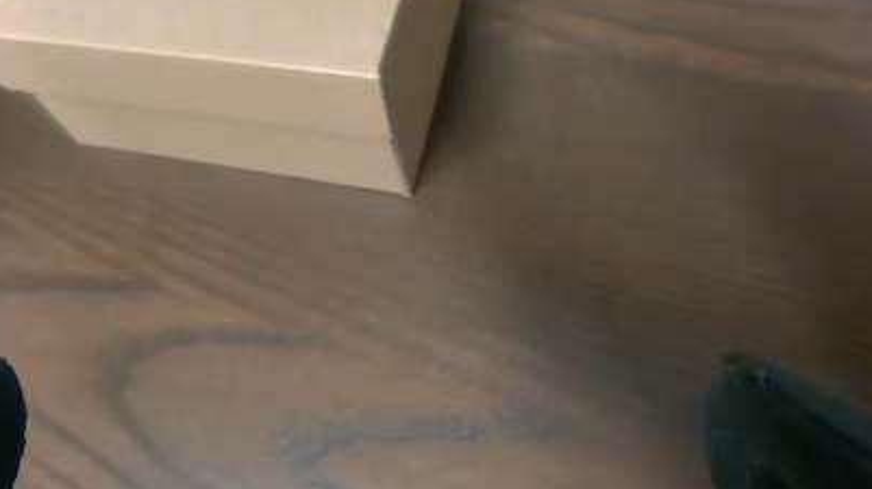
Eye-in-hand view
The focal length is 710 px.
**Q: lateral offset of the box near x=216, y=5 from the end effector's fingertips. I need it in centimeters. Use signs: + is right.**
-5.7

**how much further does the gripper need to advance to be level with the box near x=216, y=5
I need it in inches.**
8.2

